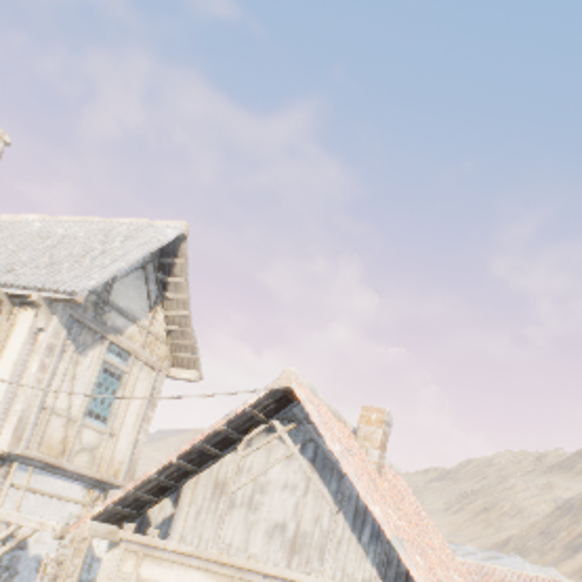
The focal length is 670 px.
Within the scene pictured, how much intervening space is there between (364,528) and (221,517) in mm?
2401

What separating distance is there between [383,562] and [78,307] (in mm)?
8256

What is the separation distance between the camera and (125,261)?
14.3 meters

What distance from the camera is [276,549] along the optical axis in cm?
1015

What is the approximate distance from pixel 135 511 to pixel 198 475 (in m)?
1.20

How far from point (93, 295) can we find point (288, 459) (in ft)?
20.5

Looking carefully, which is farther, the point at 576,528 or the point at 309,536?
the point at 576,528

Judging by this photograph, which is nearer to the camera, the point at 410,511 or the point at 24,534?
the point at 24,534

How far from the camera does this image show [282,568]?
9973 mm

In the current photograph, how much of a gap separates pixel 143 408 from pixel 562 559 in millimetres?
60406

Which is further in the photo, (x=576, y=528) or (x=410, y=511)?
(x=576, y=528)

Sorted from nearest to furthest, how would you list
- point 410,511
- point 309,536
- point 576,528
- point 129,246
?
point 309,536
point 410,511
point 129,246
point 576,528

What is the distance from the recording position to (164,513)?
11.1 meters

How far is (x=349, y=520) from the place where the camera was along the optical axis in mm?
9897

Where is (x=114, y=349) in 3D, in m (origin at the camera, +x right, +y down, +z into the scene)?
(-3.85, 1.40, 15.17)

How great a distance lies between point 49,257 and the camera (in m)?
15.2

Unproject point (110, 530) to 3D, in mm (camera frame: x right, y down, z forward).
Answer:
(-2943, 4009, 11003)

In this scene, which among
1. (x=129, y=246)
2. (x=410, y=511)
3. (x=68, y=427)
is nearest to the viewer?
(x=410, y=511)

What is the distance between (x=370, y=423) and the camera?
12.6 metres

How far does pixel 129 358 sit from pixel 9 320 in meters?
2.80

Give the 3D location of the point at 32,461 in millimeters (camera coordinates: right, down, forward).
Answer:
(-5002, 3411, 13287)

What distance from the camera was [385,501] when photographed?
10.1 metres

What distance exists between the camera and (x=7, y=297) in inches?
543
